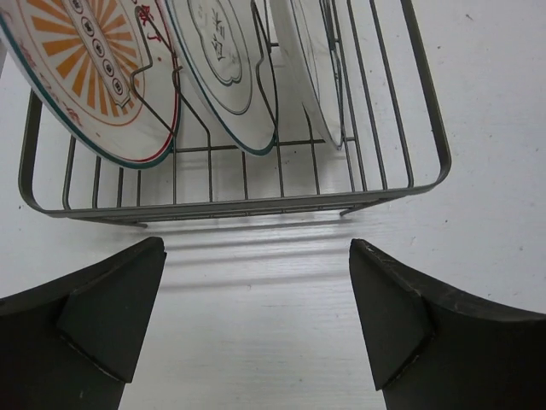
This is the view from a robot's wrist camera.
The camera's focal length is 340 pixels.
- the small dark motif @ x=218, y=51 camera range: 245 millimeters
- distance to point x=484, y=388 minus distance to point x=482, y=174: -254 millimeters
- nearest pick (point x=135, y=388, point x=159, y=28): point x=135, y=388
